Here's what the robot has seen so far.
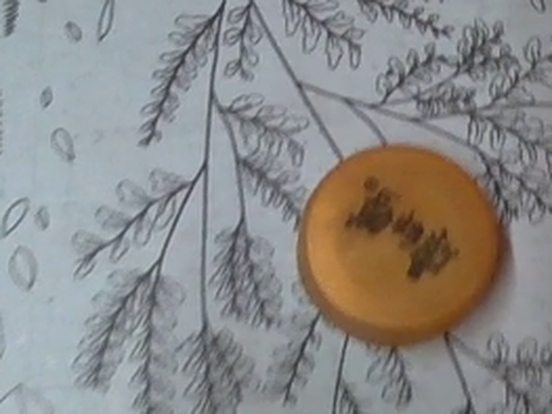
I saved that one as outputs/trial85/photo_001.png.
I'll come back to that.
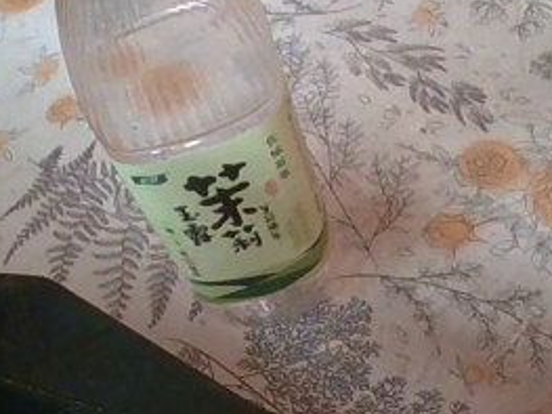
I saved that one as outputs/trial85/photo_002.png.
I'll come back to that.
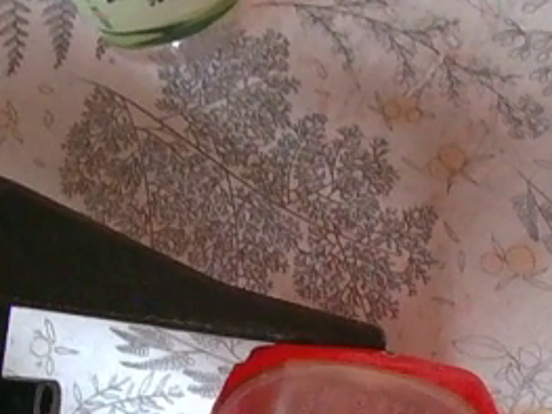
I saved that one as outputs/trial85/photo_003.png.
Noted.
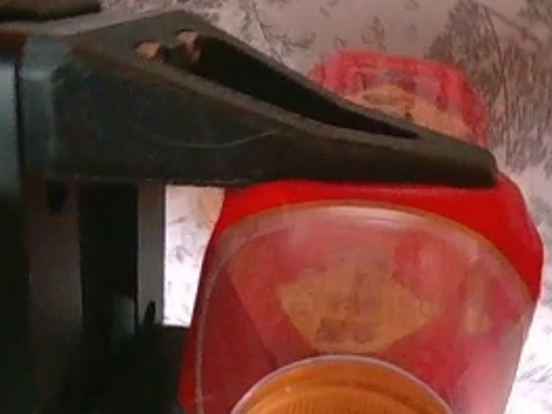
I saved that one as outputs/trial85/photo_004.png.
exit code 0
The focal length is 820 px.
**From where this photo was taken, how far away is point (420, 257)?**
4.7 inches

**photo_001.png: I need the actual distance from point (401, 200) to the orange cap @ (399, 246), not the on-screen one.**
0.3 inches

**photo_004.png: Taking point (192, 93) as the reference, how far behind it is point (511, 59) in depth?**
7.8 inches

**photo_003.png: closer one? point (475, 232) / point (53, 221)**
point (53, 221)

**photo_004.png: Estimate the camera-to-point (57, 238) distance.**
5.6 inches

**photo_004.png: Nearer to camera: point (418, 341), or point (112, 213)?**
point (418, 341)

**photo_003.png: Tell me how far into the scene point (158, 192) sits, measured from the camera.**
12.9 inches

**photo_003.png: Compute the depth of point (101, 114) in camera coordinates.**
13.3 inches

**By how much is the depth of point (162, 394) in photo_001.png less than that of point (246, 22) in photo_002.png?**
4.3 inches

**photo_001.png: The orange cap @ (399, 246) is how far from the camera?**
4.7 inches

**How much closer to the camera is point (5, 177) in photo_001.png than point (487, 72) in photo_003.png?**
7.3 inches

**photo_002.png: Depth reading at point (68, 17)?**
9.0 inches

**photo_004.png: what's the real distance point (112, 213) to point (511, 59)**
8.0 inches

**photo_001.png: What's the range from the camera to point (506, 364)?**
4.9 inches

